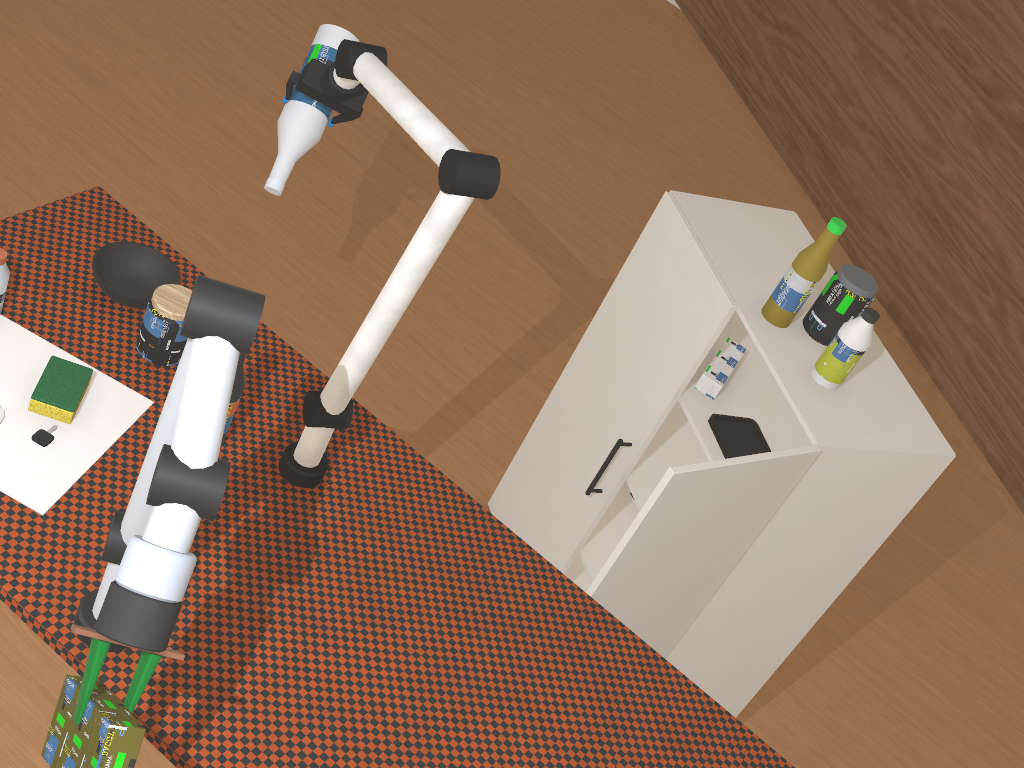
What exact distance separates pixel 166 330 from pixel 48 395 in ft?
0.739

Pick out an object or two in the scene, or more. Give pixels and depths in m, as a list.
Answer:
- bottle (304, 112): 2.367 m
- jar (164, 325): 2.294 m

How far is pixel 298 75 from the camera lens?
2.280m

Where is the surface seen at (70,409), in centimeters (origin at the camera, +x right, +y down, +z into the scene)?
(-66.7, 3.8, 216.0)

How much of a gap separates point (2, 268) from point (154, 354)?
27.0cm

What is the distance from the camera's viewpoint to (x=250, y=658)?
2002 mm

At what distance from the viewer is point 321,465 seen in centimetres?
228.4

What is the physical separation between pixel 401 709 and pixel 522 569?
38.4cm

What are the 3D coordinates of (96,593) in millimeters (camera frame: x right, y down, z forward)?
(-562, 284, 1936)

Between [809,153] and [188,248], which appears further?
[809,153]

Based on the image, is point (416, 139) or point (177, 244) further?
point (177, 244)

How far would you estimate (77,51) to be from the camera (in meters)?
4.178

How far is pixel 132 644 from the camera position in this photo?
1.464 metres

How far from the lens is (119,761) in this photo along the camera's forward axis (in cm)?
141.7

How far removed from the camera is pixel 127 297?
237.1cm

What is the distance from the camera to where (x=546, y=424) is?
3239 millimetres

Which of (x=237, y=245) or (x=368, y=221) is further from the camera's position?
(x=368, y=221)

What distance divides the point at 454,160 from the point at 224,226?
7.082ft
